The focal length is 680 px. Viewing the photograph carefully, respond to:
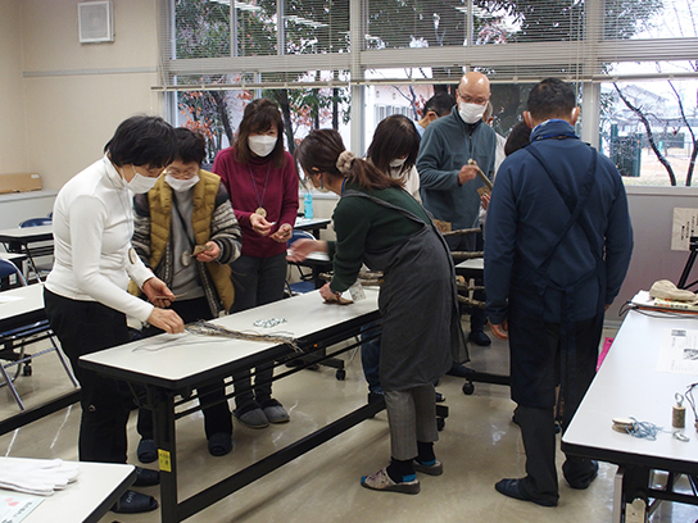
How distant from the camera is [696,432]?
1.67 m

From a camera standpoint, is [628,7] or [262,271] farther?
[628,7]

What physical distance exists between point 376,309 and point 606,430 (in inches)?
51.7

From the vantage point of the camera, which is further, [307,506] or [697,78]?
[697,78]

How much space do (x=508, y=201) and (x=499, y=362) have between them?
87.2 inches

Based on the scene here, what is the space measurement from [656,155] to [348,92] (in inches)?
106

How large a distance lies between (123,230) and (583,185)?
163 centimetres

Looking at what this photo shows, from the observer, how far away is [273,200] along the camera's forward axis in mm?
3285

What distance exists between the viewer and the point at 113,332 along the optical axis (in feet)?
7.84

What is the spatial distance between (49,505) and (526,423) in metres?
1.78

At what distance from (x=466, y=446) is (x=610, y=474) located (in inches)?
25.0

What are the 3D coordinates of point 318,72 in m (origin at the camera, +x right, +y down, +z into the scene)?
(-0.28, -1.76, 6.26)

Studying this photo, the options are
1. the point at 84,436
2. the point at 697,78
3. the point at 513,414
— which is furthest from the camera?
the point at 697,78

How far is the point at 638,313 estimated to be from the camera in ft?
9.22

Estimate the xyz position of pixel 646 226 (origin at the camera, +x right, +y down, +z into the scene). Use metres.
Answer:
(2.32, -0.28, 5.28)

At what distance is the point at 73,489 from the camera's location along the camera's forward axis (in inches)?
58.8

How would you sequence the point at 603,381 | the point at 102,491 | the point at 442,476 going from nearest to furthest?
the point at 102,491
the point at 603,381
the point at 442,476

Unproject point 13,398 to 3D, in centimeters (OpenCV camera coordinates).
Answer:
(-190, 77, 385)

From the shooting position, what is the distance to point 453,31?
571 centimetres

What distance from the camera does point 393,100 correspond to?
6.13 m

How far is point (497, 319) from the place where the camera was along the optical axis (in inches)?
103

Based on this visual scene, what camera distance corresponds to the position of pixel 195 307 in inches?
117
